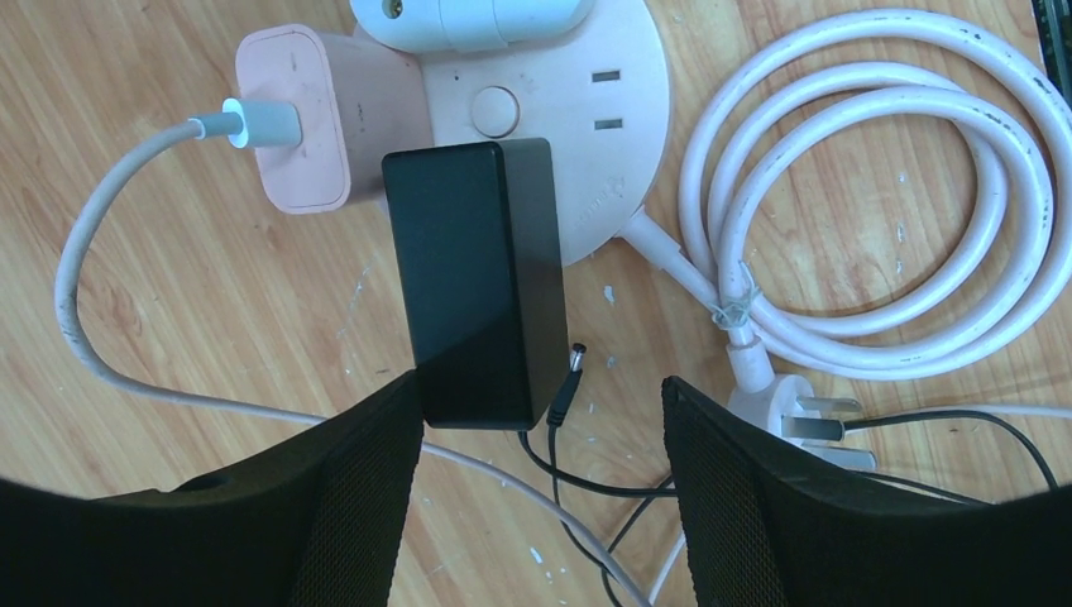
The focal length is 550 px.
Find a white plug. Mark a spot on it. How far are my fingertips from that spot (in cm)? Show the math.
Where the fingertips would meet: at (543, 377), depth ~ 14.9 cm
White plug: at (419, 25), depth ~ 14.2 cm
Forward = object depth - fingertip depth = 14.2 - 14.9 = -0.7 cm
Right of the fingertips ~ -3.2 cm
Down from the fingertips ~ -9.3 cm
Total distance = sqrt(forward**2 + right**2 + down**2) = sqrt((-0.7)**2 + (-3.2)**2 + (-9.3)**2) = 9.9 cm
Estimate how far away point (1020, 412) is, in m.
0.174
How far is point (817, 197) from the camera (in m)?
0.172
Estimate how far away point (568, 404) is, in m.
0.211
